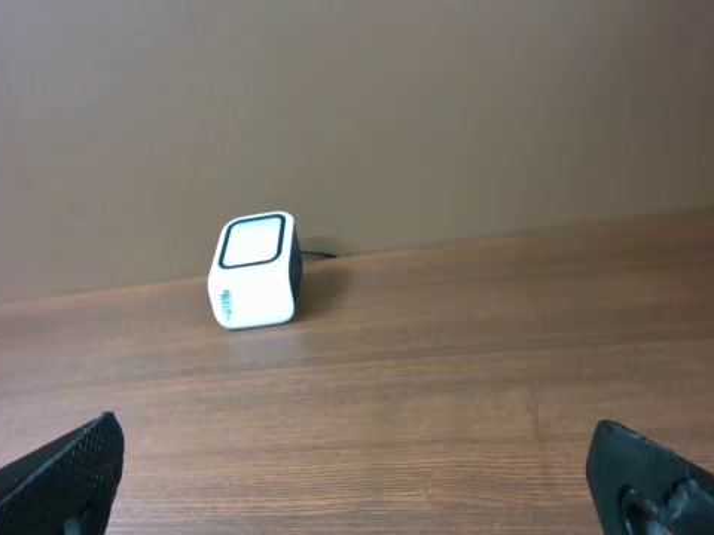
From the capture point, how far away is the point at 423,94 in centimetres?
54.2

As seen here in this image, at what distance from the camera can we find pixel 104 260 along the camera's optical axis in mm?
675

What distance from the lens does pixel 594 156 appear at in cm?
55.9

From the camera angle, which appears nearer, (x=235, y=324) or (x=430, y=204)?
(x=235, y=324)

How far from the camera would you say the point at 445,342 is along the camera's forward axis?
434 mm

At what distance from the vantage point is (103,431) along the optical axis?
0.088m

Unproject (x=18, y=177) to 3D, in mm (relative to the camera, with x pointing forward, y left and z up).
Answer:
(627, 445, 118)

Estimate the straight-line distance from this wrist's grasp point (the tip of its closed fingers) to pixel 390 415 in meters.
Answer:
0.283

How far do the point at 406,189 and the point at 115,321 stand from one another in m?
0.397

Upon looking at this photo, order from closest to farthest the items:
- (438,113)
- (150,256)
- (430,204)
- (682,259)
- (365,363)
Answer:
(365,363) → (682,259) → (438,113) → (430,204) → (150,256)

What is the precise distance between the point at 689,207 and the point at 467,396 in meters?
0.415

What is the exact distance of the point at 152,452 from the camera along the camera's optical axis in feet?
1.235

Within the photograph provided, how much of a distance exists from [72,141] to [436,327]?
1.650ft

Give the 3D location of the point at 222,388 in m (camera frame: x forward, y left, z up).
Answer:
(0.434, 0.121, -0.109)

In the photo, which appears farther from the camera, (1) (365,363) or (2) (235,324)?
(2) (235,324)

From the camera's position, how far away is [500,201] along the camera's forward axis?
593 millimetres

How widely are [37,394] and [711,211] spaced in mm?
767

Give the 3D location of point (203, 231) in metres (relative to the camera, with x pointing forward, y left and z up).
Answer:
(0.642, 0.205, 0.049)

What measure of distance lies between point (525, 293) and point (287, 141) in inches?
12.73

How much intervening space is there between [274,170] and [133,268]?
258 millimetres

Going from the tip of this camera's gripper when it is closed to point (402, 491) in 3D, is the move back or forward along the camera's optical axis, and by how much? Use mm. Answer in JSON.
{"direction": "forward", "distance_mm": 208}

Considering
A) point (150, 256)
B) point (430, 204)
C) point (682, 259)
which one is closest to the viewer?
point (682, 259)

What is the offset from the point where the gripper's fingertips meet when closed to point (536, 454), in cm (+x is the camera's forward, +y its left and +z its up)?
(21.4, -11.6, -8.5)

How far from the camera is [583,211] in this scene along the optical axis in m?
0.591

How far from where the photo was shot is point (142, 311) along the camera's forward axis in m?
0.609

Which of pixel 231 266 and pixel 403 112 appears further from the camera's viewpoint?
pixel 403 112

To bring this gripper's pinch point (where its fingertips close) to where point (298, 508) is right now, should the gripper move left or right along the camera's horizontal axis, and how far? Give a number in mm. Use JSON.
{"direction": "left", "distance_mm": 37}
